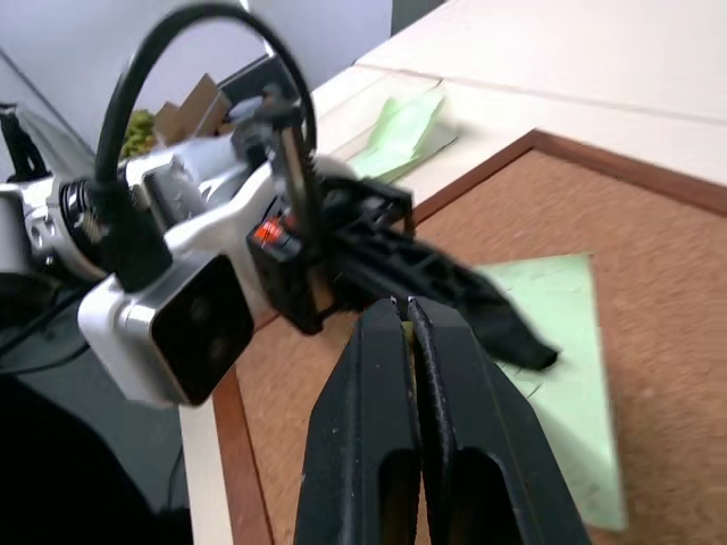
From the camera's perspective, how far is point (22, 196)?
25.5 centimetres

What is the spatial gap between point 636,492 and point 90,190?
0.628ft

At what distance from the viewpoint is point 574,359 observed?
111mm

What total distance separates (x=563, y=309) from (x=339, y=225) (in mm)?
78

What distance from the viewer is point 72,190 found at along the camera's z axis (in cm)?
24.1

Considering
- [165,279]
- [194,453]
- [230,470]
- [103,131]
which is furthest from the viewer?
[194,453]

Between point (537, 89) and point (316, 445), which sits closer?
point (316, 445)

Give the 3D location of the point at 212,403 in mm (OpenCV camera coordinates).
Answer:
(-88, 80, 271)

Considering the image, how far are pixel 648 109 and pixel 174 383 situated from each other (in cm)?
34.2

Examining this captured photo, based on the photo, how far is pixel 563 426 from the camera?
10.1cm

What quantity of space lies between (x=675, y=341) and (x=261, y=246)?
0.16 m

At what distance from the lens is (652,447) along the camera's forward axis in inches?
6.03

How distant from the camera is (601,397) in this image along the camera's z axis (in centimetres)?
10.3

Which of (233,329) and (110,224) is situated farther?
(233,329)

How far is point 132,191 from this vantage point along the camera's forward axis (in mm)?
128

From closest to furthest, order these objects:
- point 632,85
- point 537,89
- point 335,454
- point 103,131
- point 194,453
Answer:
1. point 335,454
2. point 103,131
3. point 194,453
4. point 632,85
5. point 537,89

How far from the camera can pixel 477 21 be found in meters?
0.59

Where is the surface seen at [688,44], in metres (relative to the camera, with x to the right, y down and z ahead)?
(0.253, -0.174, 0.340)

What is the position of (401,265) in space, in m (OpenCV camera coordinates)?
(0.013, -0.002, 0.135)

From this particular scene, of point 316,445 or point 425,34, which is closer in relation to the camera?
point 316,445

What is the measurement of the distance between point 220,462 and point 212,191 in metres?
0.15

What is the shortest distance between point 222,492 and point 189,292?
13.9 cm

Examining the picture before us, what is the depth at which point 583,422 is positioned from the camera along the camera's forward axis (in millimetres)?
101
